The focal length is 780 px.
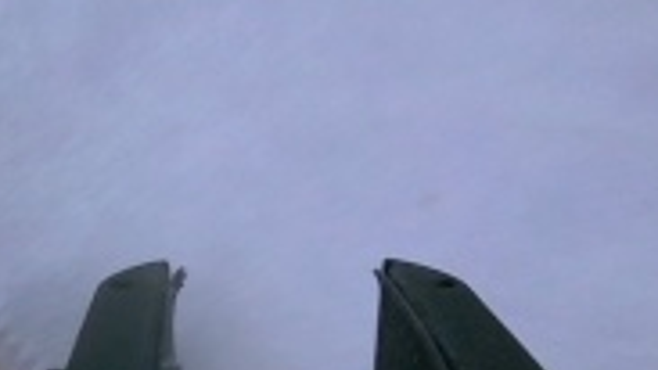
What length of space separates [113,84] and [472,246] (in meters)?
0.097

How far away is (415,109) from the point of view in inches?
9.08

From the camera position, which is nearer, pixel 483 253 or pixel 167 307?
pixel 167 307

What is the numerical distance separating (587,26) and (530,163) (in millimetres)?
72

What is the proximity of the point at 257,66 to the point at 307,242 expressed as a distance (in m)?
0.058

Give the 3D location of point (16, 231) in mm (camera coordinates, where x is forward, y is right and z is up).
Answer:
(152, -64, -9)

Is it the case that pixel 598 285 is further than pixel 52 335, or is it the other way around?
pixel 598 285

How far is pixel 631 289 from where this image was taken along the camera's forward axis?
0.200m

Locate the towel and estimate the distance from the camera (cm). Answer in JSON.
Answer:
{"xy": [447, 116], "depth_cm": 23.2}

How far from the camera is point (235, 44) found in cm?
21.9

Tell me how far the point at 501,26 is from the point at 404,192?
0.282ft

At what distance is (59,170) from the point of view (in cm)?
16.9

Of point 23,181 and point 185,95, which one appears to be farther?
point 185,95

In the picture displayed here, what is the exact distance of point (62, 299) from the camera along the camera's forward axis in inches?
5.67

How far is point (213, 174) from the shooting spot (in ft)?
0.625

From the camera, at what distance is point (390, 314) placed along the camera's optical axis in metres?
0.100

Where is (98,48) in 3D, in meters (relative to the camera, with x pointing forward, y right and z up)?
(0.193, -0.057, 0.034)

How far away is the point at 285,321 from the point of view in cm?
16.8
